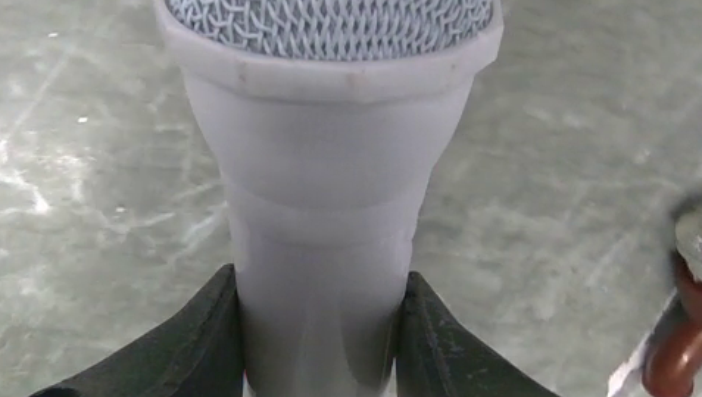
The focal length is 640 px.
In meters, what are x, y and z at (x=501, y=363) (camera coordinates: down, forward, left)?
(0.024, 0.091, -0.022)

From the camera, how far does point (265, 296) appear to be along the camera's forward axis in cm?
10.9

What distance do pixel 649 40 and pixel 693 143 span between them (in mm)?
48

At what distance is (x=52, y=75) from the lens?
0.187 metres

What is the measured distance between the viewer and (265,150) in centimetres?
8.6

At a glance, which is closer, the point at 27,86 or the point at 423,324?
the point at 423,324

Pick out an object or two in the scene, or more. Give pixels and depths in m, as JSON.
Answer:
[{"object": "white microphone", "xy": [328, 116], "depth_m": 0.080}]

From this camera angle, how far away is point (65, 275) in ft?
0.684

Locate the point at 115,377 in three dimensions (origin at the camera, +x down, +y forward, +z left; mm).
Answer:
(23, 83, 31)

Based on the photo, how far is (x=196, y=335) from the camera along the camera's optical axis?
0.099 metres

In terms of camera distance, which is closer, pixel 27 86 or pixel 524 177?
pixel 27 86

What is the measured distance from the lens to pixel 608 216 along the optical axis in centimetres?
24.6

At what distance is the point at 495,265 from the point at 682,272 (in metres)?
0.076

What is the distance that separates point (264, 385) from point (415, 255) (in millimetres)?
115

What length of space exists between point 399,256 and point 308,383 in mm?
32

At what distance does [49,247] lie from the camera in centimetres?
20.4

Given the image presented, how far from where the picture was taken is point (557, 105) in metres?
0.225

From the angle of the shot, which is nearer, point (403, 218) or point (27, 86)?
point (403, 218)
